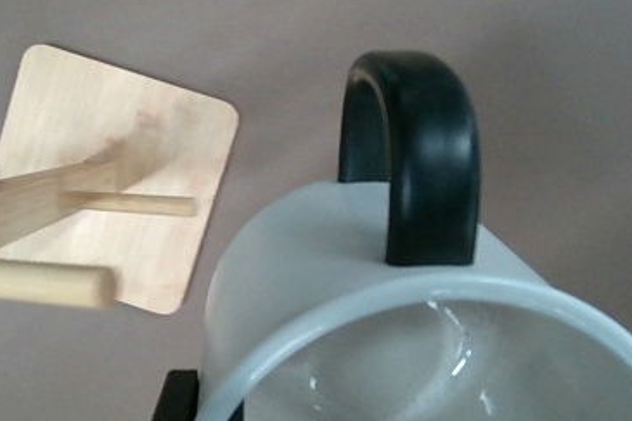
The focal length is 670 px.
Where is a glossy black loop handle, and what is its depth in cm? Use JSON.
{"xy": [409, 132], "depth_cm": 11.7}
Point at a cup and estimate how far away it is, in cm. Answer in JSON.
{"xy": [383, 335], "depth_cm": 20.2}
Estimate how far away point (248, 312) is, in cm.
13.6
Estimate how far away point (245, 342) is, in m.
0.125
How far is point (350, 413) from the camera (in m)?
0.204
